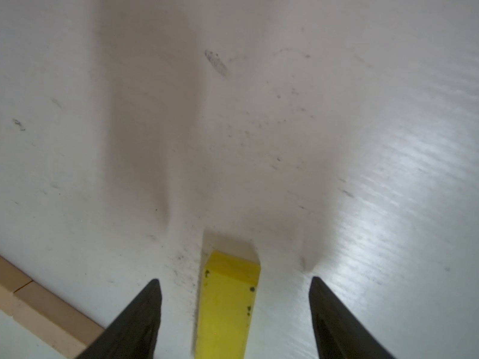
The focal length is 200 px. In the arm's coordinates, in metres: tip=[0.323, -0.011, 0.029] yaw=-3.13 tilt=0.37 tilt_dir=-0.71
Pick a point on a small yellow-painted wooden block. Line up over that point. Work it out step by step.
Small yellow-painted wooden block: pixel (227, 310)
Where the gripper would land: (233, 283)
Error right in the image ≈ -0.003 m
Error up in the image ≈ -0.017 m
Image right, in the arm's axes = (cos(yaw), sin(yaw)) = (cos(-3.13), sin(-3.13)) = (-1.000, -0.012)
Image up, in the arm's axes = (-sin(yaw), cos(yaw)) = (0.012, -1.000)
Move = error right × image right + error up × image up = -0.003 × (-1.000, -0.012) + (-0.017) × (0.012, -1.000) = (0.003, 0.017) m
New position = tip + move = (0.323, -0.011) + (0.003, 0.017) = (0.326, 0.006) m
Distance to move = √(0.003² + 0.017²) = 0.017 m
Lined up already (within 0.02 m)? 0.017 < 0.02, so yes
